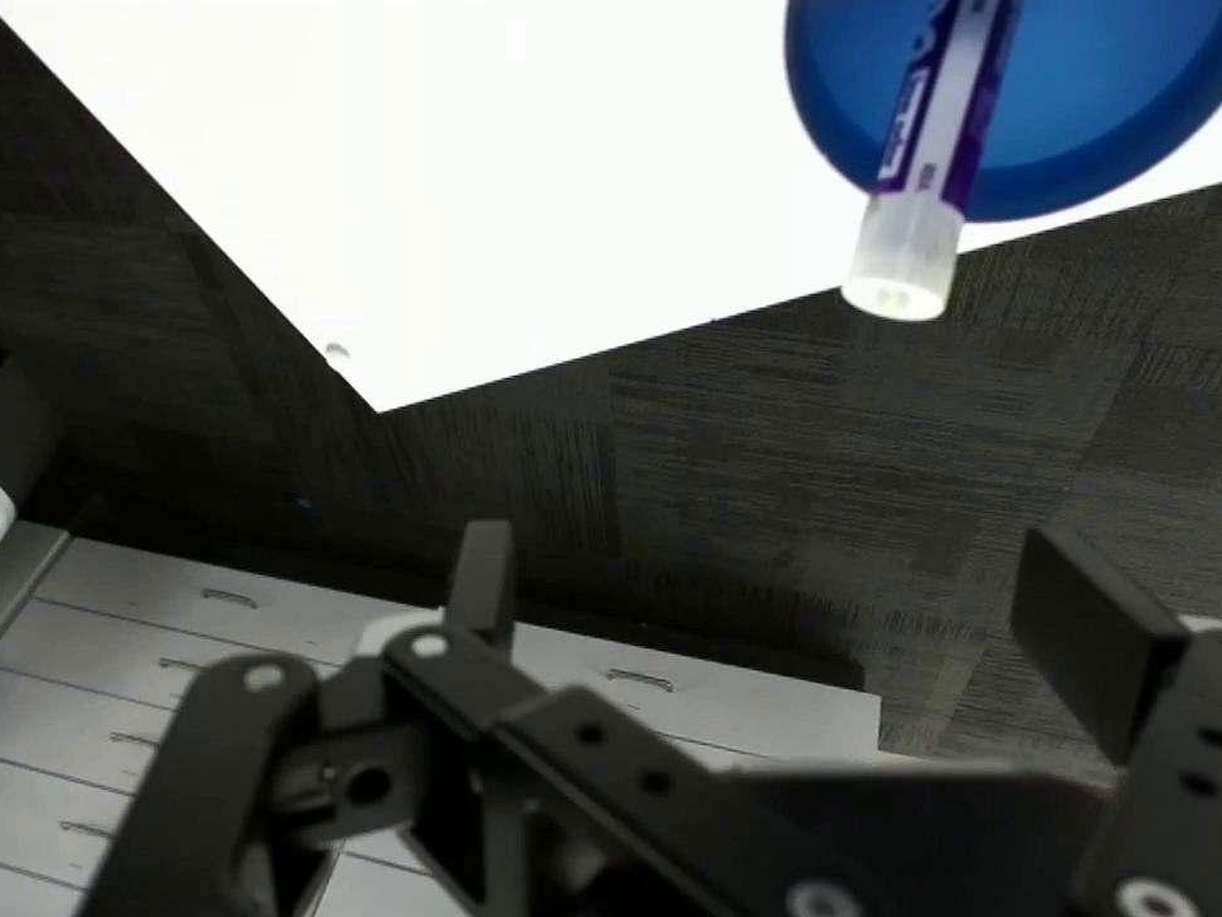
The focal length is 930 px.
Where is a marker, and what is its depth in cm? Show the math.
Location: (938, 139)
Endpoints: (886, 143), (975, 166)
Span in pixels = sqrt((975 - 886)^2 + (166 - 143)^2) = 92 px
Actual span: about 1.6 cm
Depth = focal length * actual span / span in pixels = 930 * 1.6 / 92 = 16.2 cm
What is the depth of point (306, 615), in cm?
183.0
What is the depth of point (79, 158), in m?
1.237
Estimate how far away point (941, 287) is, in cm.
16.7
